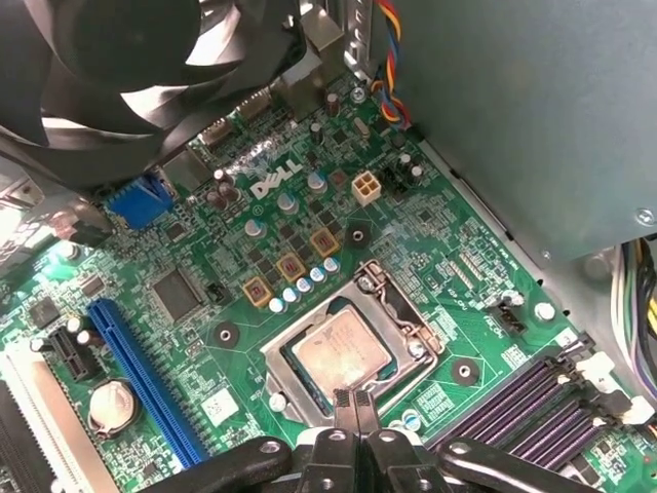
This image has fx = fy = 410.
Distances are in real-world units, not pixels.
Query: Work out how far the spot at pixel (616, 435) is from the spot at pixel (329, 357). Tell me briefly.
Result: Roughly 123 millimetres.
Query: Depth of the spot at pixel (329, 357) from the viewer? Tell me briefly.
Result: Depth: 173 millimetres.
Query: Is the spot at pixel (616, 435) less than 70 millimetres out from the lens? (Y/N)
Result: N
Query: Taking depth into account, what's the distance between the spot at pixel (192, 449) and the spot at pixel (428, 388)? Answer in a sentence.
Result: That's roughly 102 millimetres.
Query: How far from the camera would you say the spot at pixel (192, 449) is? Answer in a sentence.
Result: The spot at pixel (192, 449) sits about 167 millimetres away.
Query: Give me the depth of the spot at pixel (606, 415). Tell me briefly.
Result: Somewhere near 155 millimetres.
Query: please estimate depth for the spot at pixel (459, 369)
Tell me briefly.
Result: 174 millimetres, roughly.
